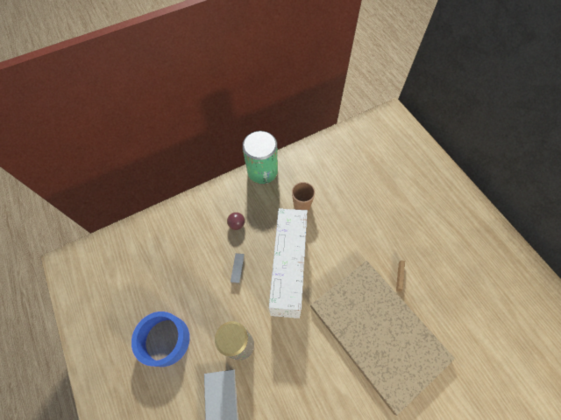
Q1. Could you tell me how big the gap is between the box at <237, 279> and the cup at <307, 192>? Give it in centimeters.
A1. 15.4 cm.

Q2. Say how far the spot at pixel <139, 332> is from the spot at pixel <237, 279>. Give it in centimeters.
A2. 20.2 cm.

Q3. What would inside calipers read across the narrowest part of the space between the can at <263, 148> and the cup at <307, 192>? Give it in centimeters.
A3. 6.8 cm.

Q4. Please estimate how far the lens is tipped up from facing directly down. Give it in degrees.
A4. 26 degrees.

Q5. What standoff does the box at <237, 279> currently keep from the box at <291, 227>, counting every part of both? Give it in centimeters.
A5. 6.7 cm.

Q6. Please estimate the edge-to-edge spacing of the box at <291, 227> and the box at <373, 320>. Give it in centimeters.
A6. 2.0 cm.

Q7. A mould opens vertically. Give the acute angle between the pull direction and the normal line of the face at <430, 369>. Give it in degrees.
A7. 0 degrees.

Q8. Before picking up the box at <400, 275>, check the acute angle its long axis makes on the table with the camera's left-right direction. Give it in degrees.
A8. 77 degrees.

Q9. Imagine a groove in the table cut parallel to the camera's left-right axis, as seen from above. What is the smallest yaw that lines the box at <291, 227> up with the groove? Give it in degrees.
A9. 85 degrees.

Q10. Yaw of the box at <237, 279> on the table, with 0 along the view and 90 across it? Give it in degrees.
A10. 8 degrees.

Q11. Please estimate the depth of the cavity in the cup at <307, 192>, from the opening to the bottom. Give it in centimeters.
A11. 5.9 cm.

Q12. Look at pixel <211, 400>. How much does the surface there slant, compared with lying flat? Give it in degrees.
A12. 0 degrees.

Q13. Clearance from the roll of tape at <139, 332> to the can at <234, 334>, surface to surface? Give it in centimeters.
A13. 7.3 cm.

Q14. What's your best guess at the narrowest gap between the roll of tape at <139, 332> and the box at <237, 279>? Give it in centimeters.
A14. 11.7 cm.

